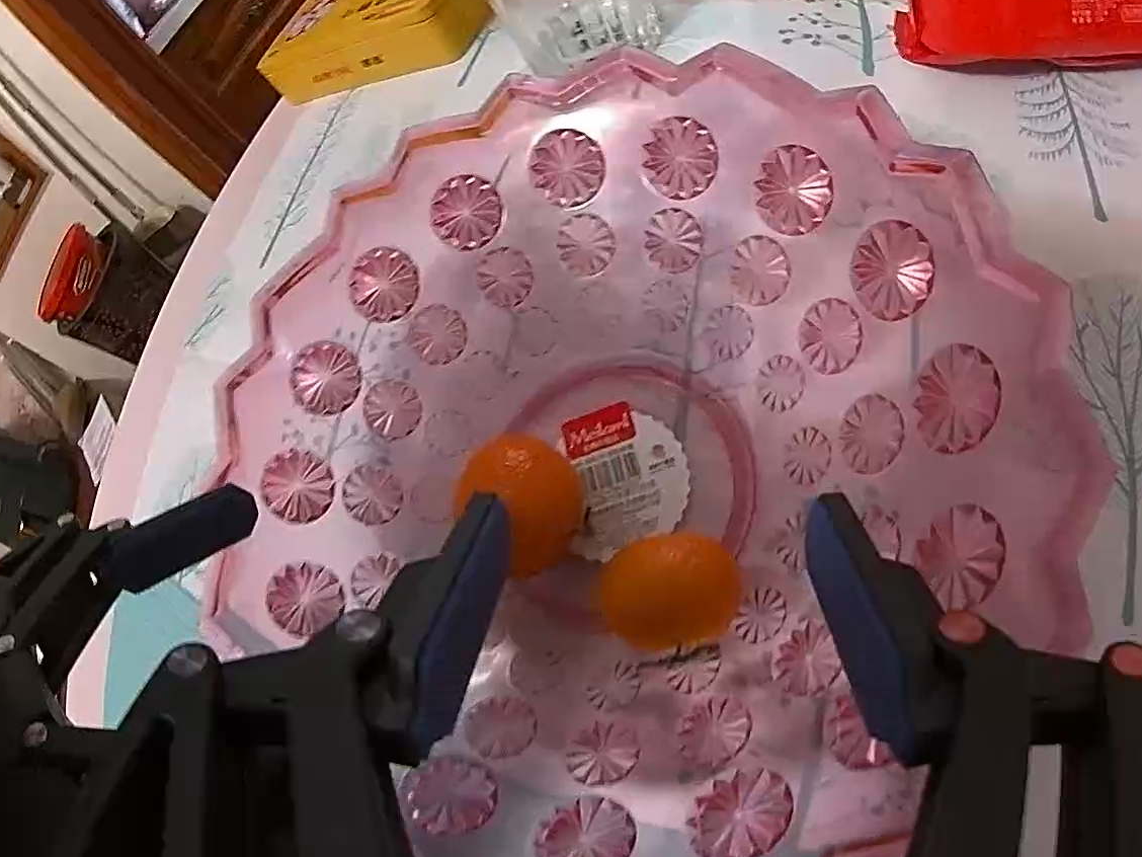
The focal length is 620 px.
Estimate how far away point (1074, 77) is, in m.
0.23
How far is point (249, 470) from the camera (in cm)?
18.8
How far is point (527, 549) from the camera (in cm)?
17.4
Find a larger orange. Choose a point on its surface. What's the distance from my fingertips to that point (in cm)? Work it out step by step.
Where the fingertips would meet: at (662, 514), depth ~ 12.9 cm
Larger orange: at (528, 475), depth ~ 17.8 cm
Ahead = object depth - fingertip depth = 17.8 - 12.9 = 4.9 cm
Right of the fingertips ~ -3.9 cm
Down from the fingertips ~ 0.3 cm
Straight-line distance = sqrt(ahead**2 + right**2 + down**2) = sqrt(4.9**2 + (-3.9)**2 + 0.3**2) = 6.3 cm
